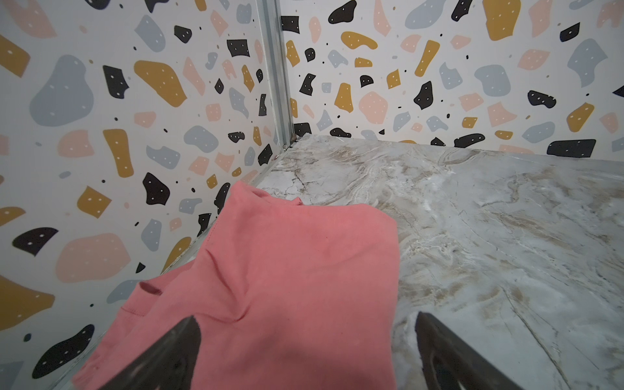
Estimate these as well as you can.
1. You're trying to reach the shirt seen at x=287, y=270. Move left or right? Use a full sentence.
Aligning the TCP with the shirt seen at x=287, y=270 requires a shift to the left.
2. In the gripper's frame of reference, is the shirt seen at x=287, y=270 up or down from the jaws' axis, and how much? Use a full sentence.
The gripper's vertical error to the shirt seen at x=287, y=270, expressed in its own frame, is 2.0 in down.
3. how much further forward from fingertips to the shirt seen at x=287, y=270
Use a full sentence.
The forward offset of the shirt seen at x=287, y=270 from the gripper's fingertips along the gripper's axis is 3.5 in.
